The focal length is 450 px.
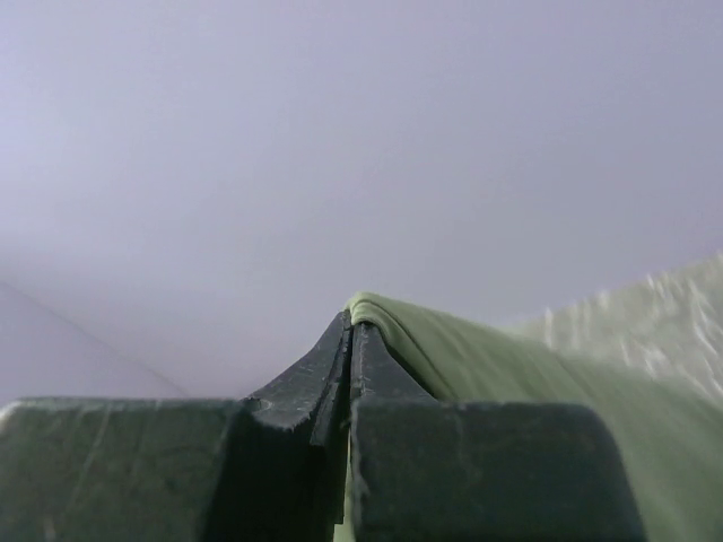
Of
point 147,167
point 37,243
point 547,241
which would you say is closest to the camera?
point 147,167

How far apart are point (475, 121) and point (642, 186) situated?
26.1 centimetres

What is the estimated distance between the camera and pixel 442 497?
0.03m

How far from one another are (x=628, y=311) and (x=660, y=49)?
1.181ft

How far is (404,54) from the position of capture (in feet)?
1.63

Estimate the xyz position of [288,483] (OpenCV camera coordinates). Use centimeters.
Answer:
(-1.0, 2.6, 5.4)

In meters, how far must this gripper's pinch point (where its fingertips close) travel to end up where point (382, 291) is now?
0.63

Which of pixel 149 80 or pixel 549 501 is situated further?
pixel 149 80

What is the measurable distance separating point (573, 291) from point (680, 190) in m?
0.21

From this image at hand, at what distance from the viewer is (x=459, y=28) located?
0.48 m

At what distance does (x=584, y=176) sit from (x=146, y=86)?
577 mm

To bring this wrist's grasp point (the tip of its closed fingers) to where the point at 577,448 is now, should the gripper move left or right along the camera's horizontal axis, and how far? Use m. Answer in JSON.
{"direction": "right", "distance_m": 0.020}

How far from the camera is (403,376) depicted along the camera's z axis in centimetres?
9.1

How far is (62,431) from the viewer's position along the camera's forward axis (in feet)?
0.11

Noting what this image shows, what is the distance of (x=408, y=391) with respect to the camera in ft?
0.27

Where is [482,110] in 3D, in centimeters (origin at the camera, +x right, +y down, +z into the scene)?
(13.6, -19.3, 53.7)

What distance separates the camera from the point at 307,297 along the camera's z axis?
0.79 meters

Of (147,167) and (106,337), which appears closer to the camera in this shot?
(147,167)

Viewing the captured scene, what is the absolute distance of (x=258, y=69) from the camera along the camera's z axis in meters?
0.52

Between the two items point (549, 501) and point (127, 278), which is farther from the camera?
point (127, 278)

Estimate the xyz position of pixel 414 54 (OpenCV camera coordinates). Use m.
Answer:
(0.049, -0.241, 0.497)

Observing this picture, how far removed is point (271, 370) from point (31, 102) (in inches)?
25.13

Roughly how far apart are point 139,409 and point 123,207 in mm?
743

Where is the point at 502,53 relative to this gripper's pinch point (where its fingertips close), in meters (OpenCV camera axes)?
(0.152, -0.258, 0.342)

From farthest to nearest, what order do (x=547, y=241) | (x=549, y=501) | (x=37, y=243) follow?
(x=37, y=243) → (x=547, y=241) → (x=549, y=501)

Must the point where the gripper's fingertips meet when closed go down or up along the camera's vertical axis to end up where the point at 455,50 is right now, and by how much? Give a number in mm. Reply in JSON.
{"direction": "up", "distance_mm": 262}

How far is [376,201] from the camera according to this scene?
0.64 metres
